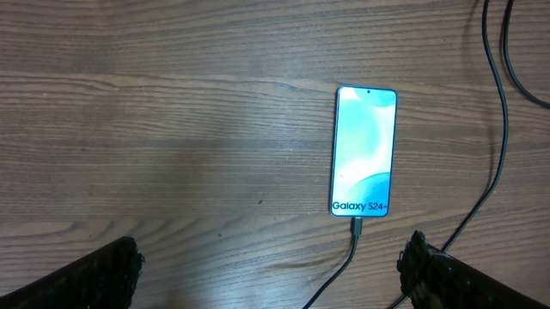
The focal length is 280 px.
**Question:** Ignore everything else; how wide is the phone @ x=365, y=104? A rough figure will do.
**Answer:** 8 centimetres.

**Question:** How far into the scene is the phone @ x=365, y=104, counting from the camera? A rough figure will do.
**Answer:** 33 centimetres.

